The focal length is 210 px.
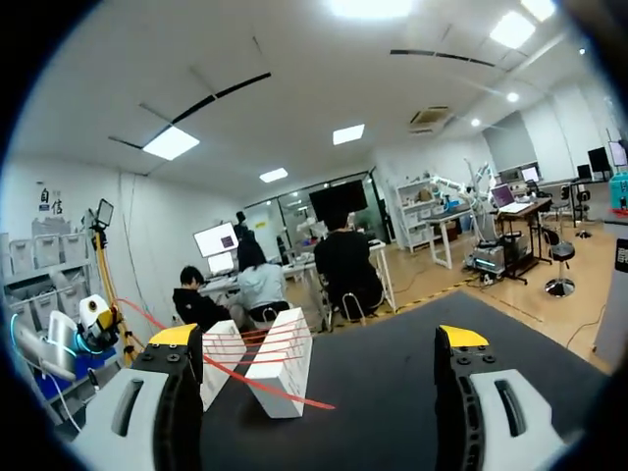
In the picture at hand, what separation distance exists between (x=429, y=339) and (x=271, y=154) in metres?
3.916

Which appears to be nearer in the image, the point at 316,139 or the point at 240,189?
the point at 316,139

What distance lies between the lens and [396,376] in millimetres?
305

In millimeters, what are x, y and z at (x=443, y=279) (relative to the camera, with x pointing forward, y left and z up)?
(2372, -1647, -522)

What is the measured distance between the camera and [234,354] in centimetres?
47.6

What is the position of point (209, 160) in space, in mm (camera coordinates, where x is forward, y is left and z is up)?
(2962, 1857, 1345)

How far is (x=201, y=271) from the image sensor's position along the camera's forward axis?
341.4cm

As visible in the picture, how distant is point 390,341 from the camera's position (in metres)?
0.425

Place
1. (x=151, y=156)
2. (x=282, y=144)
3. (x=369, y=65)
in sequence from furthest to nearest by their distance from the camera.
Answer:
(x=282, y=144)
(x=151, y=156)
(x=369, y=65)

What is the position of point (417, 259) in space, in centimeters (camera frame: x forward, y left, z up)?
(362.4, -186.9, -37.2)

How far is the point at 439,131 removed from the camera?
12.670ft

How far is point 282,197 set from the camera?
531.3 centimetres

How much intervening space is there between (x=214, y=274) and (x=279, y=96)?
2.339m

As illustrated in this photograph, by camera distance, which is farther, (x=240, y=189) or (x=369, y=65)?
(x=240, y=189)

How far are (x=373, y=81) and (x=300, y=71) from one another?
976 mm

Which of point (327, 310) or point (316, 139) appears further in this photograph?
point (316, 139)

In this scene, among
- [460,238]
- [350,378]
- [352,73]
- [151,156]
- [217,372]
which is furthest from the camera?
[460,238]

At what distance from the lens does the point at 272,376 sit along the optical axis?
0.840ft

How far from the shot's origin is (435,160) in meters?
4.294

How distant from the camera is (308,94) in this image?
6.725 feet

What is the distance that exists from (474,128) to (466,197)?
140.95 inches

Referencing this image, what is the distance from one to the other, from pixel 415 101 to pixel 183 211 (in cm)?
451.2

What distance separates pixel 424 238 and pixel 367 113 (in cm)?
305.2
